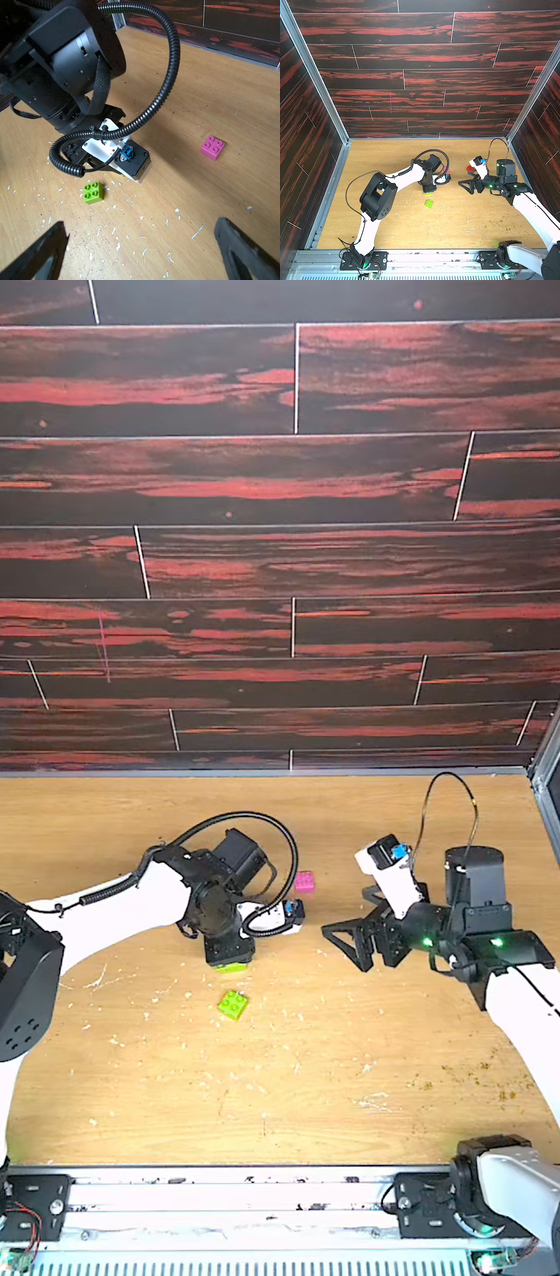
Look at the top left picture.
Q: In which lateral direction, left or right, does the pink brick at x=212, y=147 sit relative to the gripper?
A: Looks like right.
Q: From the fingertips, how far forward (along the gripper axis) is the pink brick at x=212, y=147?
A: Roughly 195 millimeters ahead of the tips.
